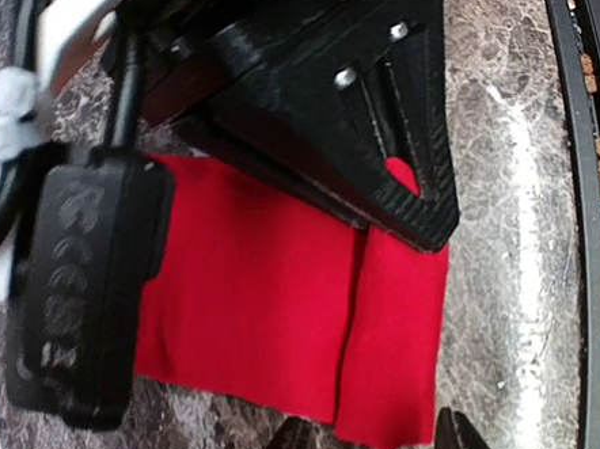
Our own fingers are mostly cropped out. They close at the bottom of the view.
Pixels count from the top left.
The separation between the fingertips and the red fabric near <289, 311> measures 56 mm.
